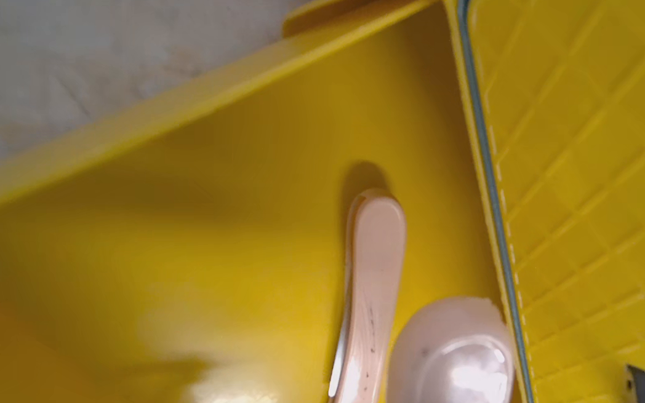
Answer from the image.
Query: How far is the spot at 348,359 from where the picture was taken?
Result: Around 160mm.
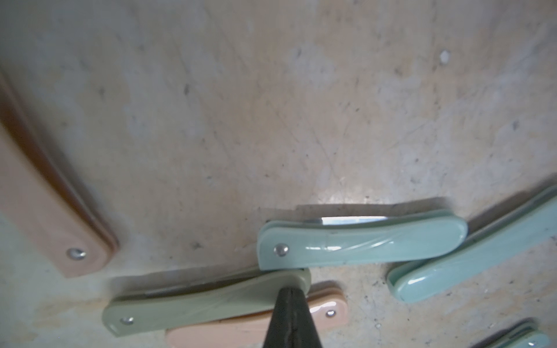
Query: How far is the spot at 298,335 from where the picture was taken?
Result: Around 65mm.
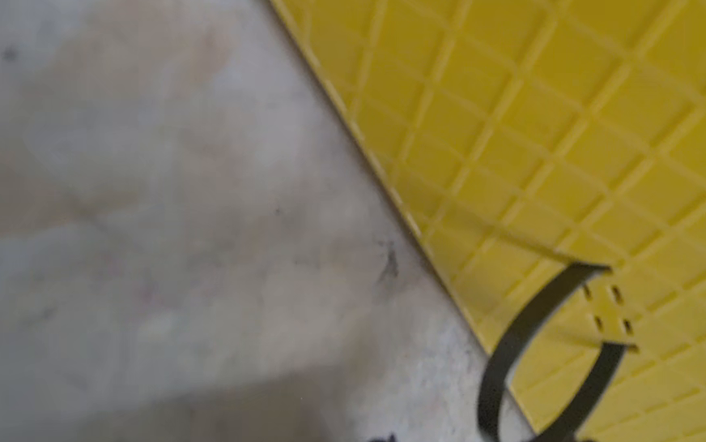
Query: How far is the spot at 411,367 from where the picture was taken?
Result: Around 118mm.
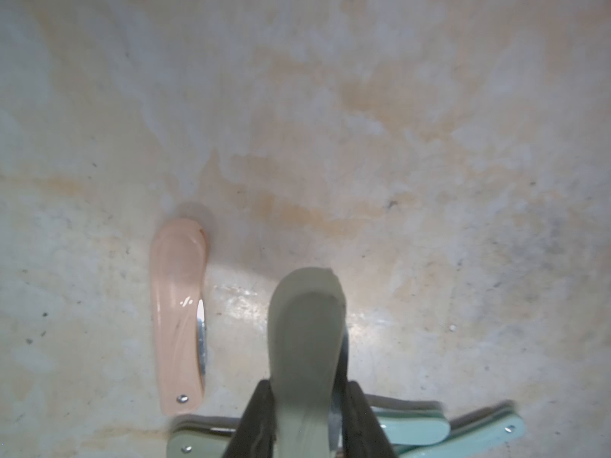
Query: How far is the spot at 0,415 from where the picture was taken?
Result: Around 123mm.
